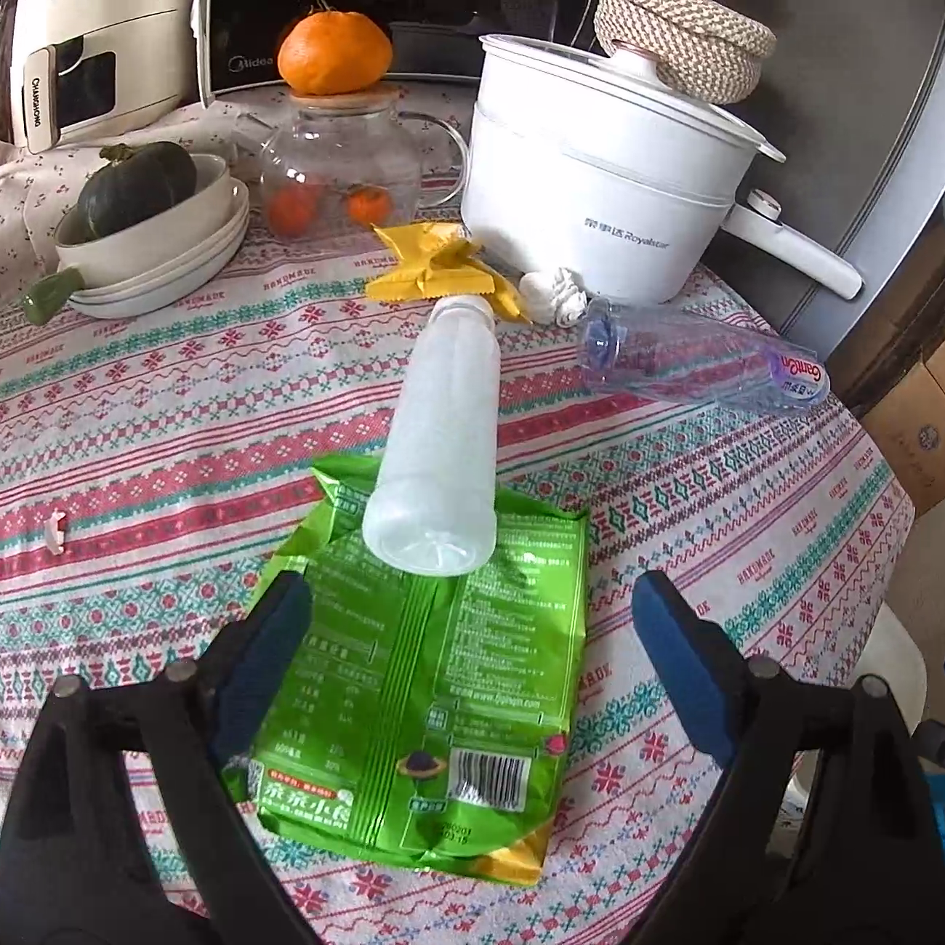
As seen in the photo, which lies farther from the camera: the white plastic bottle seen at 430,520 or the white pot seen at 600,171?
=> The white pot
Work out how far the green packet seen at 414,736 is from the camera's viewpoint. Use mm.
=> 146 mm
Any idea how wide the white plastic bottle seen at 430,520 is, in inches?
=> 1.8 in
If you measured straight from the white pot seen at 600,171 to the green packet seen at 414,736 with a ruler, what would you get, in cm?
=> 31.3 cm
